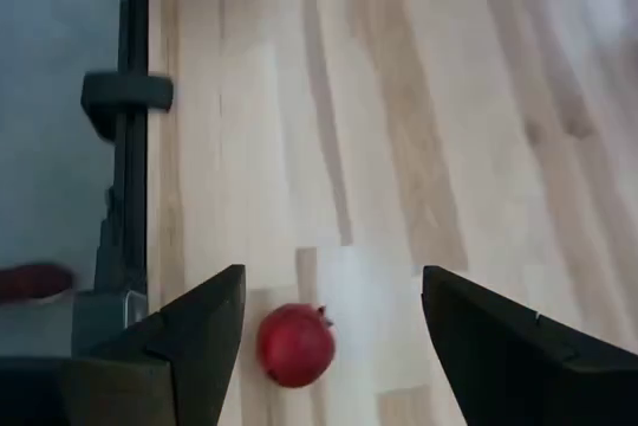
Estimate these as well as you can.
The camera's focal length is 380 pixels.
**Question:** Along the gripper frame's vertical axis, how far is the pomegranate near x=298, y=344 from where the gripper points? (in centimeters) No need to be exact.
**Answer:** 9 down

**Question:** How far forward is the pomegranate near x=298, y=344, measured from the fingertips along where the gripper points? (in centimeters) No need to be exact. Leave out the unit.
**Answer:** 8

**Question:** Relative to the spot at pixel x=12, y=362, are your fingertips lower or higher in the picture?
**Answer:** higher

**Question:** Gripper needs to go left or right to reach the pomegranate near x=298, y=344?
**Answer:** left

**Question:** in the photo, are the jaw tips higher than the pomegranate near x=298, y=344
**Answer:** yes

